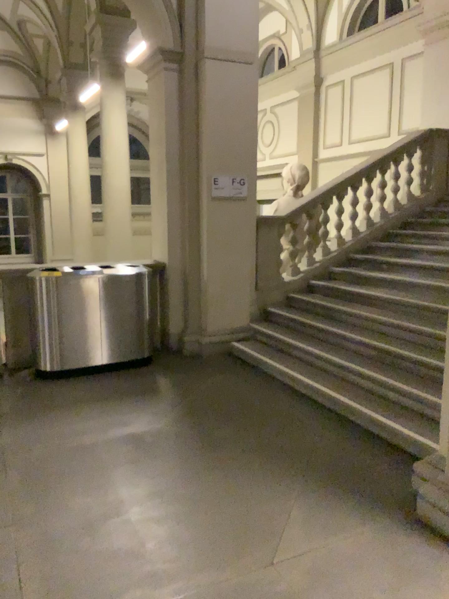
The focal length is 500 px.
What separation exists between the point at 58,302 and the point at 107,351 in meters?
0.69

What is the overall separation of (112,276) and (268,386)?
1.81 meters

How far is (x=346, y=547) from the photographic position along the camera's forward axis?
2.33 metres

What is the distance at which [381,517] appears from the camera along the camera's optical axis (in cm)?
257

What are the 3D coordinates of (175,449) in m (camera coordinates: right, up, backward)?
(-0.32, -1.03, -3.30)

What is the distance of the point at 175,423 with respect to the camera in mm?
3713

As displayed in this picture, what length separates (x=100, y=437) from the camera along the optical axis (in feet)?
11.4

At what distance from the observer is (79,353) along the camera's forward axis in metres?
4.82

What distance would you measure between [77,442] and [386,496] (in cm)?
200

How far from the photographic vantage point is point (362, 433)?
3.56 m

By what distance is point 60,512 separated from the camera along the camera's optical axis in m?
2.60

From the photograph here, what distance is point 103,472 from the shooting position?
118 inches

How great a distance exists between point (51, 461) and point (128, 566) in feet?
3.78

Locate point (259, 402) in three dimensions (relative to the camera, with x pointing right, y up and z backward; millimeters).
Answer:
(298, -906, -4137)

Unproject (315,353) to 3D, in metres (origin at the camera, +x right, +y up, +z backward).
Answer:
(0.87, -0.57, -4.74)

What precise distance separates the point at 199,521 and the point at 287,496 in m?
0.53

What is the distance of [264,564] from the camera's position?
7.29 ft

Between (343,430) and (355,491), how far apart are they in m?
0.80
